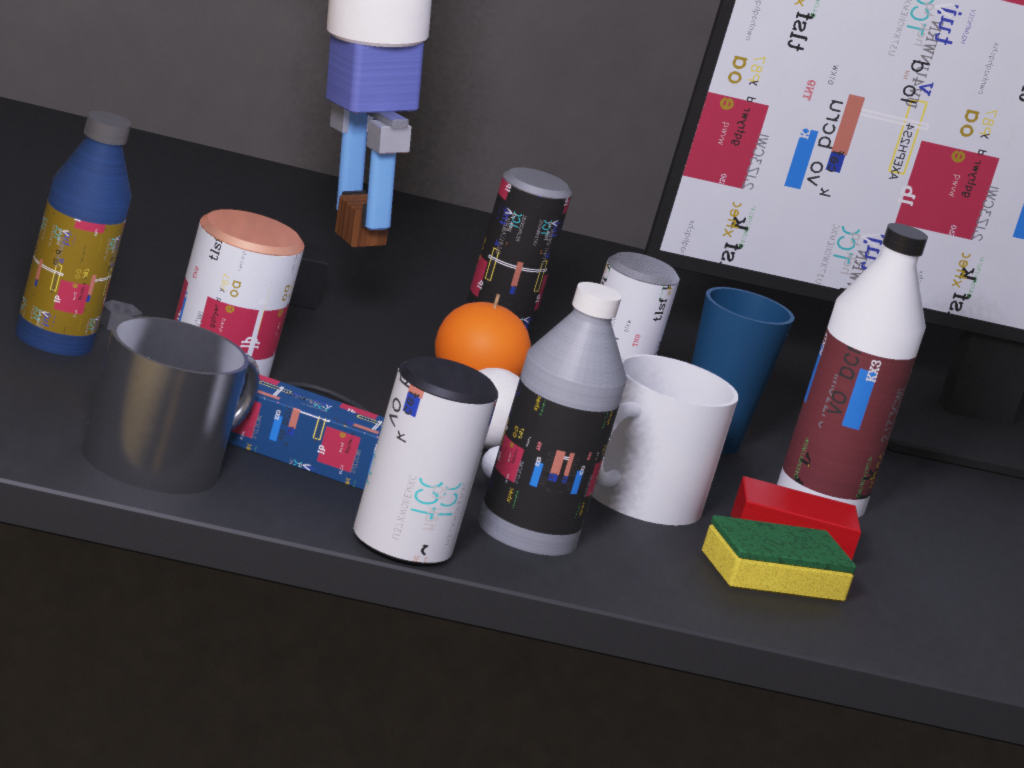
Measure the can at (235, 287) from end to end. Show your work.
Actual size ≈ 7.3 cm
Opposite edges: (186, 274), (288, 302)
Size in pixels = sqrt((288 - 186)^2 + (302 - 274)^2) = 106 px
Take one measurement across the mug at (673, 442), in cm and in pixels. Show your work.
Actual size ≈ 7.7 cm
Opposite edges: (612, 429), (720, 453)
Size in pixels = sqrt((720 - 612)^2 + (453 - 429)^2) = 111 px
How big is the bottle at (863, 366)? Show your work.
Actual size ≈ 20.3 cm
Opposite edges: (821, 496), (909, 226)
Size in pixels = sqrt((909 - 821)^2 + (496 - 226)^2) = 284 px
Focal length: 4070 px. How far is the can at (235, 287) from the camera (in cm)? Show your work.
Depth = focal length * actual size / size in pixels = 4070 * 7.3 / 106 = 280.3 cm
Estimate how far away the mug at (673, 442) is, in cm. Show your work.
Depth = focal length * actual size / size in pixels = 4070 * 7.7 / 111 = 282.3 cm
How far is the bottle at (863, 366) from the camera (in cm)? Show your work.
Depth = focal length * actual size / size in pixels = 4070 * 20.3 / 284 = 290.9 cm
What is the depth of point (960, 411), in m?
3.17
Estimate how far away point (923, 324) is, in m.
2.88
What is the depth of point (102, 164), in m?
2.75
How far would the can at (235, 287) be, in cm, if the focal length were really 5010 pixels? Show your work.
Depth = focal length * actual size / size in pixels = 5010 * 7.3 / 106 = 345.0 cm
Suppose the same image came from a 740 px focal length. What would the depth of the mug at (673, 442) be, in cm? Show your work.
Depth = focal length * actual size / size in pixels = 740 * 7.7 / 111 = 51.3 cm
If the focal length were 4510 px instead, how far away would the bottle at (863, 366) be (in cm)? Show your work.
Depth = focal length * actual size / size in pixels = 4510 * 20.3 / 284 = 322.4 cm
